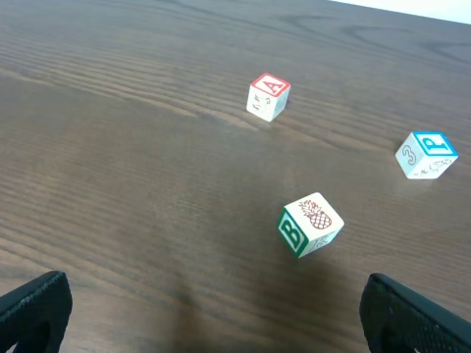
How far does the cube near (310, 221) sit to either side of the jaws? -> 65mm right.
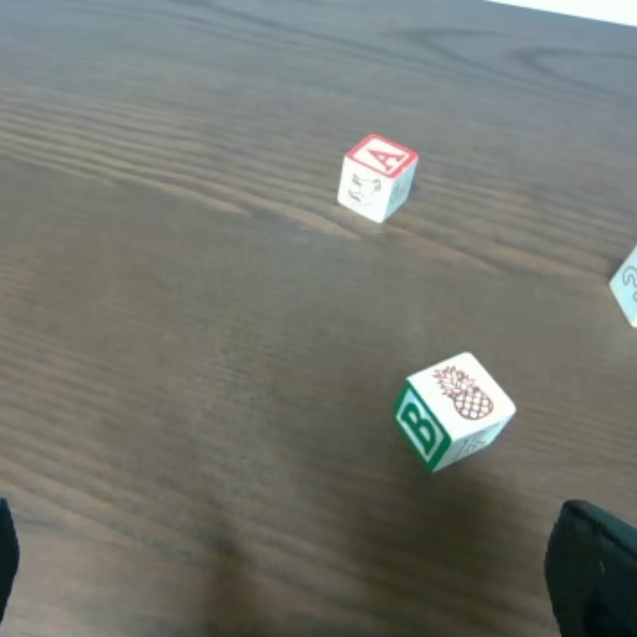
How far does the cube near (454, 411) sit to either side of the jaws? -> 65mm right.
